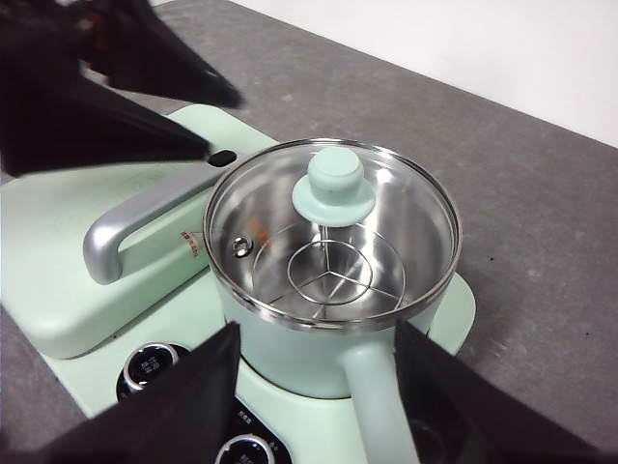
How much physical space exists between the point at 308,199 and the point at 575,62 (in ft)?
1.638

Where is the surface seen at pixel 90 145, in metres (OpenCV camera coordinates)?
(-0.093, -0.035, 0.179)

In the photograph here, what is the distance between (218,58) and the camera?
29.05 inches

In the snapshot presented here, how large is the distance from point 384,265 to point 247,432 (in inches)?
5.28

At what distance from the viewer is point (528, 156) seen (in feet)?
1.852

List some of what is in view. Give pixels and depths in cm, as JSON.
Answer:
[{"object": "chrome handle", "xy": [145, 205], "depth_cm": 29.6}]

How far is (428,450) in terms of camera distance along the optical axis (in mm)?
96

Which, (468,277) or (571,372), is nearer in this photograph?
(571,372)

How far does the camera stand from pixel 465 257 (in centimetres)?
44.3

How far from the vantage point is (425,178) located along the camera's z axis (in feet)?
0.961

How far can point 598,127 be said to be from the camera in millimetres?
585

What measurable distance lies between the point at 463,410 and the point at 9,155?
0.190m

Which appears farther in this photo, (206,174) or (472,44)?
(472,44)

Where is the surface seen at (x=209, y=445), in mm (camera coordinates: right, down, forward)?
(-24, 48, 97)

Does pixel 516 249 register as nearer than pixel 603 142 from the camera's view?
Yes

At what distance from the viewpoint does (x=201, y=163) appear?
1.076 feet

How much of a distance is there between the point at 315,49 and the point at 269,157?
54.5 cm

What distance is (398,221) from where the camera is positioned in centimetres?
30.0
